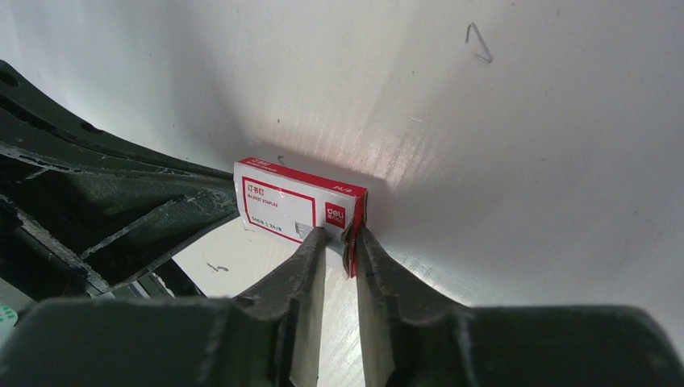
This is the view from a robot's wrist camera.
Check: the box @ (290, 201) lies to the left of the end effector? (Y/N) Y
Along the line the hand is pointing, how far ahead of the fingertips does the box lie, in cm? 1.3 cm
